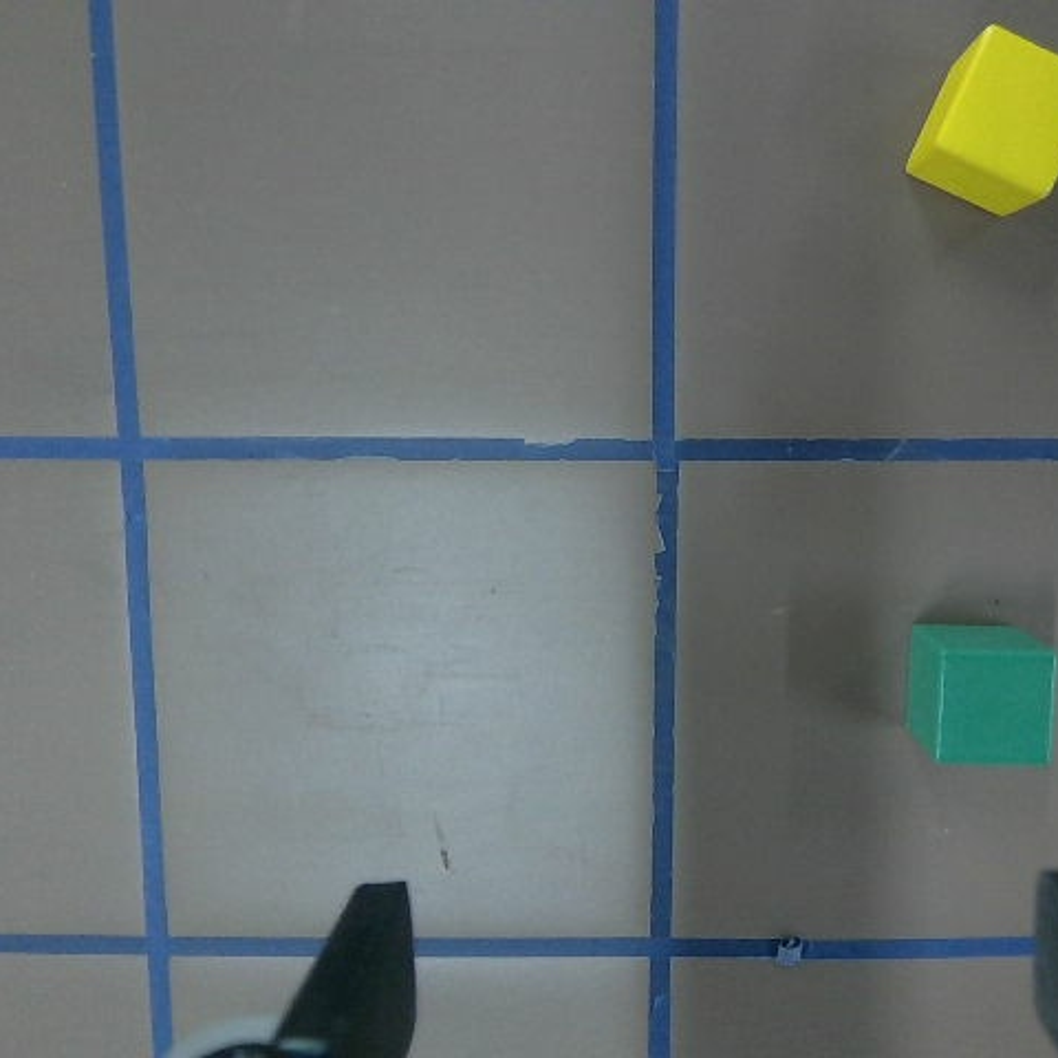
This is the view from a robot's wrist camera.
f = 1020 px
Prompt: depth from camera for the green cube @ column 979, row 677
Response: I'd say 433 millimeters.

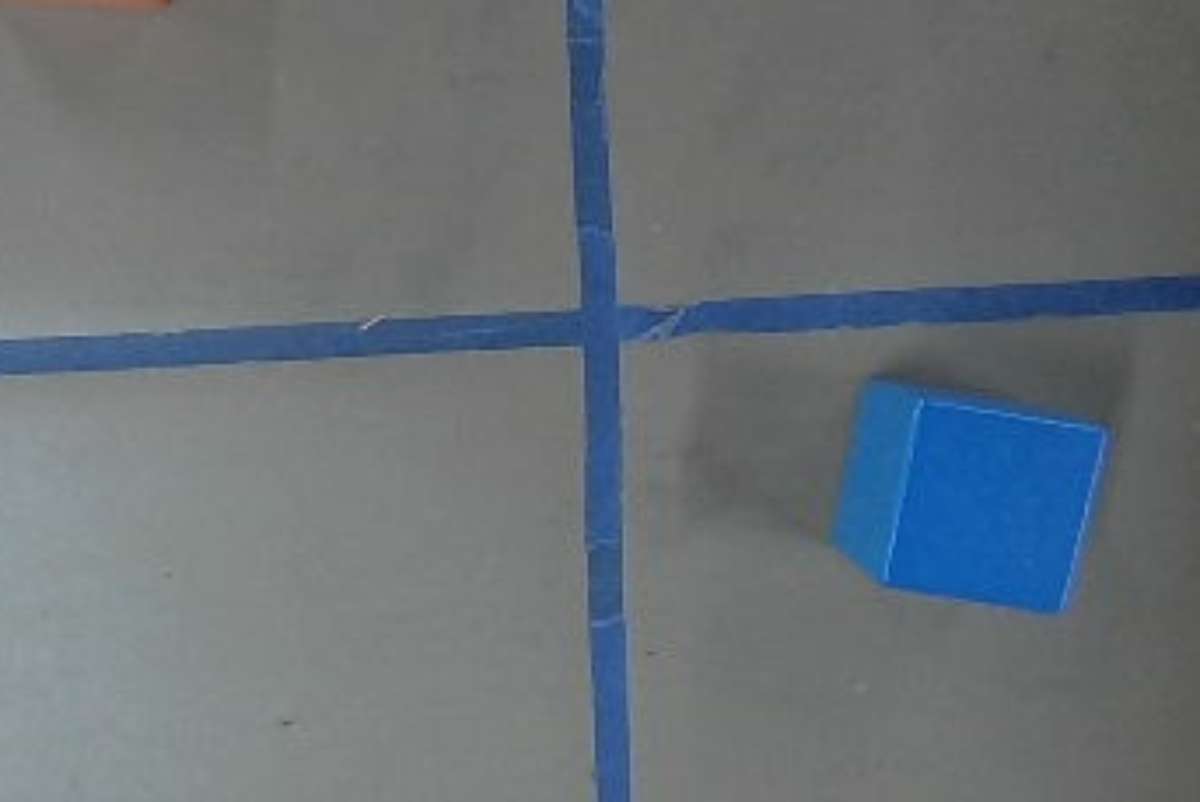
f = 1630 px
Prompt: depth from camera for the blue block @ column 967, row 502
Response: I'd say 402 millimeters.

